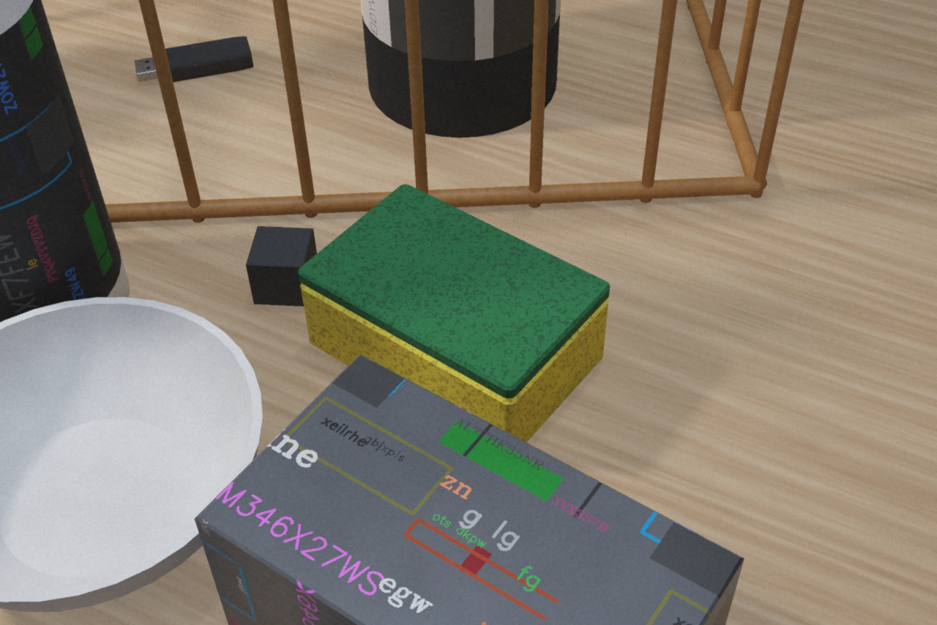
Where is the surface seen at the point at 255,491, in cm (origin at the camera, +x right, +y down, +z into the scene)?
(-5.4, 4.6, 29.8)

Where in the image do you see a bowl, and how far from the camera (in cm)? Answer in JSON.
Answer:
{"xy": [113, 445], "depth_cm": 39.6}

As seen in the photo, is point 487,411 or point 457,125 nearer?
point 487,411

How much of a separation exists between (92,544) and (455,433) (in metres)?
0.136

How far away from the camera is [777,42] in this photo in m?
0.566

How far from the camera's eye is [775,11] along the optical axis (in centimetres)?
58.5

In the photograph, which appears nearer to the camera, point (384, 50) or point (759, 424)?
point (759, 424)

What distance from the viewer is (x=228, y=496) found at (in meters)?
0.297

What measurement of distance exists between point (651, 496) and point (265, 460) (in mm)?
139

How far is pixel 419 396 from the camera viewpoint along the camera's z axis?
0.319 metres

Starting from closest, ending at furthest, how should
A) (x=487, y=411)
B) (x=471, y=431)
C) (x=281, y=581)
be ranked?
1. (x=281, y=581)
2. (x=471, y=431)
3. (x=487, y=411)

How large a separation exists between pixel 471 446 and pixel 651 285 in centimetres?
16.7

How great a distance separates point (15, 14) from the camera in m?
0.346

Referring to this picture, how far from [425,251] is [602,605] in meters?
0.170

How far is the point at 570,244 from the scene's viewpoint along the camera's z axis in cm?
46.8

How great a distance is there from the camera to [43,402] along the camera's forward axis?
40.1 cm

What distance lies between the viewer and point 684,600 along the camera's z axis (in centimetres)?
27.5

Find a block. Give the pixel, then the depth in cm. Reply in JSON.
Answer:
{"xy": [279, 264], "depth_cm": 43.1}

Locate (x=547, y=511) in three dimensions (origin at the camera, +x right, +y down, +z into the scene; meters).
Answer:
(0.020, 0.050, 0.292)
